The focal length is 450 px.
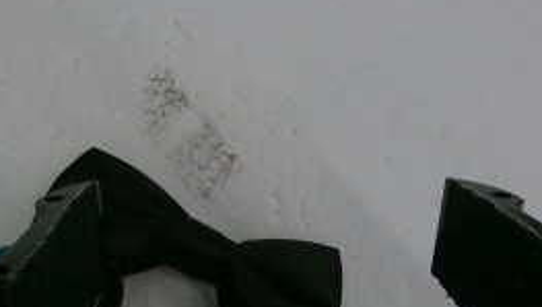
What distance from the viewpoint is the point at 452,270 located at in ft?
0.331

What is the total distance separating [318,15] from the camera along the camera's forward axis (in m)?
0.207

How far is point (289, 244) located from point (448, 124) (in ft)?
0.315

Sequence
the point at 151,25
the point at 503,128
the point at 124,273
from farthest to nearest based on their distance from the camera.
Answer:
1. the point at 503,128
2. the point at 151,25
3. the point at 124,273

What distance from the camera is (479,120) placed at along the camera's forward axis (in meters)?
0.206

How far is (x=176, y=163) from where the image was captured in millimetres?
161

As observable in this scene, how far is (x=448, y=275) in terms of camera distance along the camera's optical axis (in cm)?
10.3

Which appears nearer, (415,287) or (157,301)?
(157,301)

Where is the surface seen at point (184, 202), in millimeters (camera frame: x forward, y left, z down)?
(156, 31, 18)

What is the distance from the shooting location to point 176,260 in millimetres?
141

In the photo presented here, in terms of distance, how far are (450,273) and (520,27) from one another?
7.07 inches

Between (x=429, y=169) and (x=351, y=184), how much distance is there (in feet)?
0.116

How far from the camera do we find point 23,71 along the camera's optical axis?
16.1cm

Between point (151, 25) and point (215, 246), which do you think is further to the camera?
point (151, 25)

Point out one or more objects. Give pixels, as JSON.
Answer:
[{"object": "bow tie", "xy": [260, 277]}]

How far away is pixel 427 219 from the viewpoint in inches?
7.04

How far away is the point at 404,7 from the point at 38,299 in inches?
8.14

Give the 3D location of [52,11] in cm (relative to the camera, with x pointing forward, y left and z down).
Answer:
(17.4, 8.7, -5.7)
